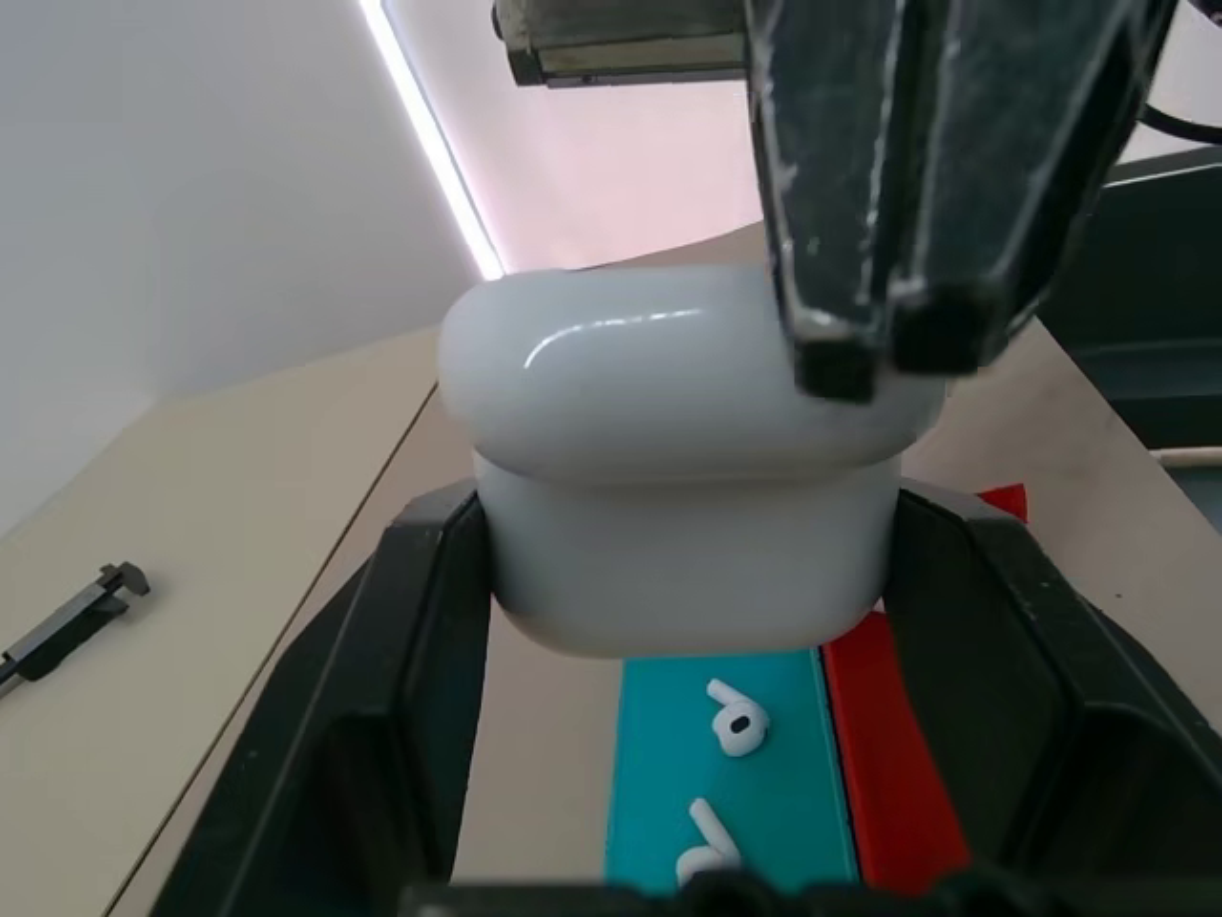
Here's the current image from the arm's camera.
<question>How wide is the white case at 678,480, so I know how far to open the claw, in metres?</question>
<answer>0.046 m.</answer>
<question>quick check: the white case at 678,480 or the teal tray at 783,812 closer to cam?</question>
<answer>The white case.</answer>
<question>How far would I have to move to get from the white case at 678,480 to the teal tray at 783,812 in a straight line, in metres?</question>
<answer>0.161 m.</answer>
